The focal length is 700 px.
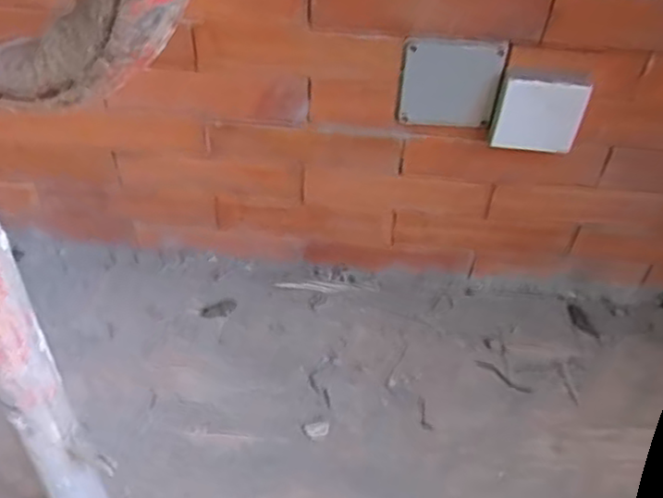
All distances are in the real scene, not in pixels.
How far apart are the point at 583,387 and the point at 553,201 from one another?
0.751 feet

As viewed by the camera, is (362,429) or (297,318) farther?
(297,318)

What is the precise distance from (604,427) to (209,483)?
460 mm

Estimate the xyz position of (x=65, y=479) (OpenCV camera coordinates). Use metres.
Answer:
(-0.208, 0.180, 0.544)

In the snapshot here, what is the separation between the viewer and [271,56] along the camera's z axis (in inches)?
28.45

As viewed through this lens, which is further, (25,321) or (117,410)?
(117,410)

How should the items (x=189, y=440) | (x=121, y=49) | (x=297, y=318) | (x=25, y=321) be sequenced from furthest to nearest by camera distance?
(x=297, y=318) > (x=189, y=440) > (x=25, y=321) > (x=121, y=49)

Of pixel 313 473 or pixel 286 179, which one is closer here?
pixel 313 473

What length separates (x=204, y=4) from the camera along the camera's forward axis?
2.219 feet

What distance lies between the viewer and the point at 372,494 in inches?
29.72

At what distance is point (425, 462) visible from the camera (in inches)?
30.97

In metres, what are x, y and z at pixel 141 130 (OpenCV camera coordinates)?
(-0.221, -0.137, 0.808)

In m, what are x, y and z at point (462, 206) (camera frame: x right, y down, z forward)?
(0.163, -0.052, 0.866)

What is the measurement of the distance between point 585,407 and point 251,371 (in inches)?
15.83

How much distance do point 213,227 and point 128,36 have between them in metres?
0.759

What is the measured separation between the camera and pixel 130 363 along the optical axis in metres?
0.879

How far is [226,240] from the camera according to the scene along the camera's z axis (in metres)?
0.950

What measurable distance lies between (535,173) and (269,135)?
316 millimetres

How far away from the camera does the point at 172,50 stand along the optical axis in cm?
71.8

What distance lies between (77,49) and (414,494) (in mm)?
665

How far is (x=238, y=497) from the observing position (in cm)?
75.4

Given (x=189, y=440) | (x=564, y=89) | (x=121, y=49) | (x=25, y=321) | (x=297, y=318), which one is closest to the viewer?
(x=121, y=49)

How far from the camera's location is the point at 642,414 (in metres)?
0.837
